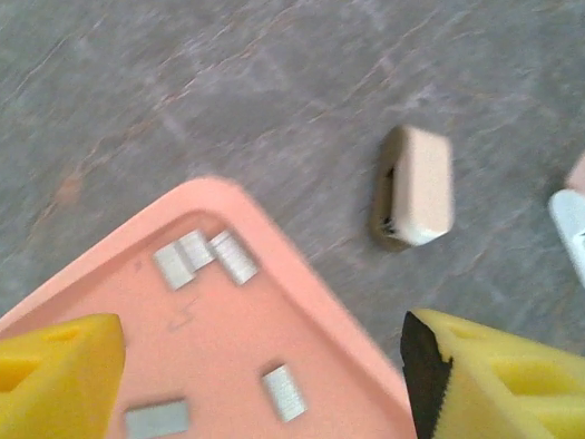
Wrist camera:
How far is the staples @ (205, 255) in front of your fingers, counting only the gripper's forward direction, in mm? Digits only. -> 106
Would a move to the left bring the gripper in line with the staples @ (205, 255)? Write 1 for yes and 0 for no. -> 1
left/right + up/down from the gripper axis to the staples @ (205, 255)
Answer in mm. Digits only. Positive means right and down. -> [-27, 58]
